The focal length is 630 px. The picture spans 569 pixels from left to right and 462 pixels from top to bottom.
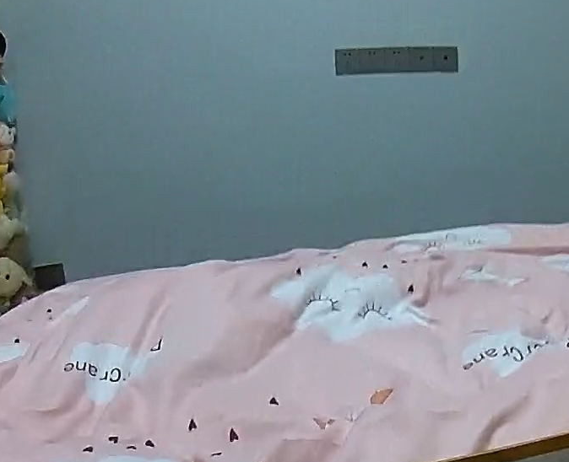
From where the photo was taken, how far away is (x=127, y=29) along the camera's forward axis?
2184 mm

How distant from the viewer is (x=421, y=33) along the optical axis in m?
2.141

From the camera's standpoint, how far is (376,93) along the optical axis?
2180mm

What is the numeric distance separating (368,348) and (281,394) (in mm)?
170

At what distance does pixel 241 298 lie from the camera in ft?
2.900

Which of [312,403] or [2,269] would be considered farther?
[2,269]

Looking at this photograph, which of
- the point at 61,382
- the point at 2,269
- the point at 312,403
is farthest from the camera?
the point at 2,269

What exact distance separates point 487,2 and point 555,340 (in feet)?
5.591

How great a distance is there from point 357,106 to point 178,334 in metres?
1.534

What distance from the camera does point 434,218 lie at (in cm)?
222.3

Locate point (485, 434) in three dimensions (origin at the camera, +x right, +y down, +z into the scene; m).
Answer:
(0.164, 0.166, 0.478)

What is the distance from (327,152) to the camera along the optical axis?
87.22 inches

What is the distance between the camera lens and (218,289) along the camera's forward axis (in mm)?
914

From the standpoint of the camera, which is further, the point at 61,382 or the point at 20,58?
the point at 20,58

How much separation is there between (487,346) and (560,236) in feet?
2.155

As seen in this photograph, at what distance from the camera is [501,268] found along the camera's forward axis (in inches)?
44.46

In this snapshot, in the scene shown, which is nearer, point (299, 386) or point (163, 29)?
point (299, 386)

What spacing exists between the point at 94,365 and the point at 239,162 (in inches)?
59.04

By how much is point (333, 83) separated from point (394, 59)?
23.0 cm

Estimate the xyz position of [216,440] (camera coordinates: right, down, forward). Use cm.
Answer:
(-7.5, 21.3, 62.7)

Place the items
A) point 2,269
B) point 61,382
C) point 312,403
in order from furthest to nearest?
point 2,269, point 61,382, point 312,403

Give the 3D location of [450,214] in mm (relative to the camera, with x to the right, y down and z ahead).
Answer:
(590, -67, 2218)

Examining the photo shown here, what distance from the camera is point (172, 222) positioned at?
7.467ft
